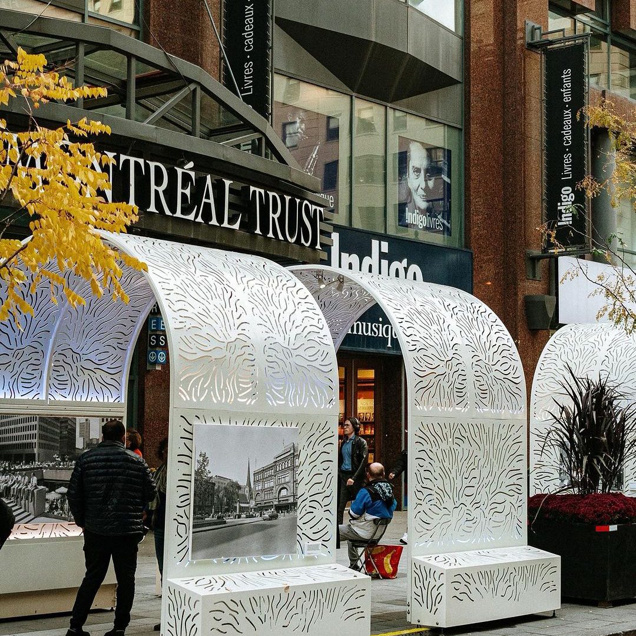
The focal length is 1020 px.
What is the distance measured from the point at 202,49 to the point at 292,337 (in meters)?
10.2

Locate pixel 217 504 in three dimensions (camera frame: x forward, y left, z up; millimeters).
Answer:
(8297, 818, -1523)

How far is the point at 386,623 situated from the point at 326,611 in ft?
4.97

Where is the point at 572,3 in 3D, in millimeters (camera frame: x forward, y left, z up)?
(26953, -6725, 8314)

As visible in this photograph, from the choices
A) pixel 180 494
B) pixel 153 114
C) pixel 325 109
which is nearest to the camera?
pixel 180 494

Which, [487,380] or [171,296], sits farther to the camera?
[487,380]

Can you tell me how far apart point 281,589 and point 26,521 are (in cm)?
329

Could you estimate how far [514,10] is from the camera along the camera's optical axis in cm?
2441

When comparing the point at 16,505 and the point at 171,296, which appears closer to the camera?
the point at 171,296

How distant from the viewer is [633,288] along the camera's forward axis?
22344 millimetres

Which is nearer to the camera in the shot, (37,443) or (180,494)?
(180,494)

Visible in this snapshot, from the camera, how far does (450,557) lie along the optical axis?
989cm

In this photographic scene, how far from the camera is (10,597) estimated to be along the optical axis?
974 cm

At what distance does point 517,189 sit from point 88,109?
12560mm

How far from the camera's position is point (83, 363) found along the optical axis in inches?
427

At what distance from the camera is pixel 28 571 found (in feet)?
32.2

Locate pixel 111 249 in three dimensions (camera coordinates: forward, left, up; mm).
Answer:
(8398, 1707, 566)

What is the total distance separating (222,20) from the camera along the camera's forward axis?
17.6 meters

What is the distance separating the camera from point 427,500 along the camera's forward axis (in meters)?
9.85

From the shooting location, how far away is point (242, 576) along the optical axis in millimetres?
8305

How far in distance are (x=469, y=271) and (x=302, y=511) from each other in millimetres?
15781

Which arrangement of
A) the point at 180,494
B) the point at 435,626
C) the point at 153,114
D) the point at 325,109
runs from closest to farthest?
1. the point at 180,494
2. the point at 435,626
3. the point at 153,114
4. the point at 325,109

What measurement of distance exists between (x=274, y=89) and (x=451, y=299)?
354 inches
